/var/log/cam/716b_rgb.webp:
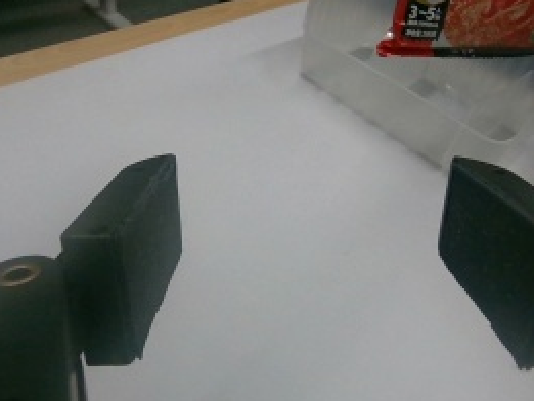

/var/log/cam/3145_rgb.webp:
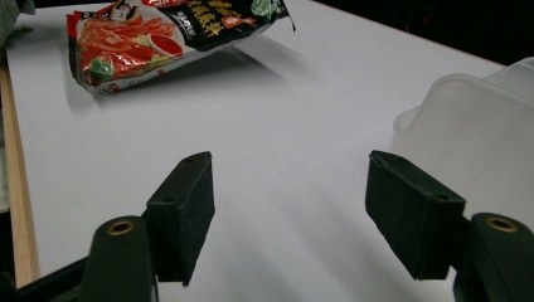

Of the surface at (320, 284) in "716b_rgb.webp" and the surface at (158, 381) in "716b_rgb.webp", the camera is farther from the surface at (320, 284) in "716b_rgb.webp".
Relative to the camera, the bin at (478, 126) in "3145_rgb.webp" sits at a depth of 10.6 centimeters.
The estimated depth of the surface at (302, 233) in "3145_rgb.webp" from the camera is 15.8 centimeters.
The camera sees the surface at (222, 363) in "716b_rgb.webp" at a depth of 24.1 centimeters.
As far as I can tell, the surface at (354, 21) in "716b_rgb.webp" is 49.0 centimeters from the camera.
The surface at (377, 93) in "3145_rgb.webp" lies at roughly 28.8 centimeters from the camera.
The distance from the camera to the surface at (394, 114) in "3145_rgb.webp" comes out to 26.0 centimeters.
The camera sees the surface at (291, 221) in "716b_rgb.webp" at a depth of 32.1 centimeters.
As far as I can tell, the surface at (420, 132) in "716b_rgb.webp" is 38.2 centimeters from the camera.
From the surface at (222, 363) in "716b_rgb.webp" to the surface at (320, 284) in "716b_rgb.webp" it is 8.1 centimeters.
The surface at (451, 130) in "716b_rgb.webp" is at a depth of 35.8 centimeters.
